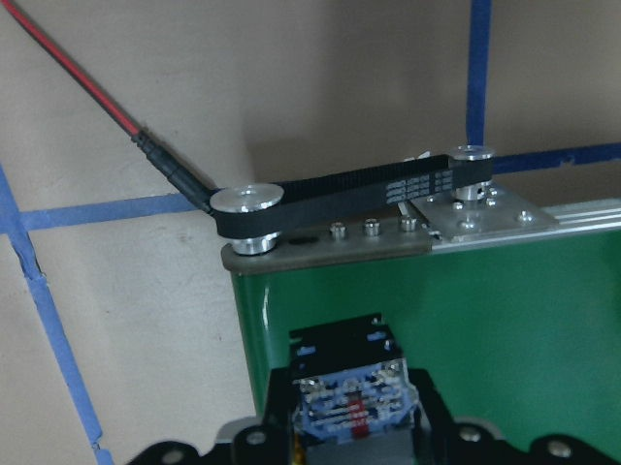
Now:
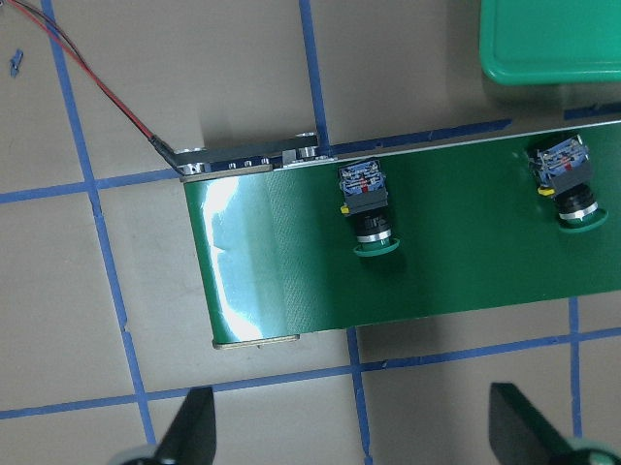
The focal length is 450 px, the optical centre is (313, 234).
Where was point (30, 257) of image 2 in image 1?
out of view
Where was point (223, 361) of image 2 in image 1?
out of view
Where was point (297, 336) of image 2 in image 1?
out of view
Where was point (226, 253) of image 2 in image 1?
hidden
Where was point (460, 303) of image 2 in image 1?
out of view
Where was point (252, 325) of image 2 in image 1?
out of view
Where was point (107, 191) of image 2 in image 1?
[48, 233]
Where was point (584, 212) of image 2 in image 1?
out of view
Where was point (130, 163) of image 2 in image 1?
[94, 182]
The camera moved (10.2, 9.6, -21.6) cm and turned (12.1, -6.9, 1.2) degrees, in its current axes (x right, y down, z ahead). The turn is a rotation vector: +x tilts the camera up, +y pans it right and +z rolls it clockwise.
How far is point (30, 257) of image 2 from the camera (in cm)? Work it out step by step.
In image 1: out of view, so can't triangulate
Estimated depth ≈ 46.7 cm
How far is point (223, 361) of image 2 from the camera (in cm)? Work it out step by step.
In image 1: out of view, so can't triangulate
Estimated depth ≈ 49.2 cm
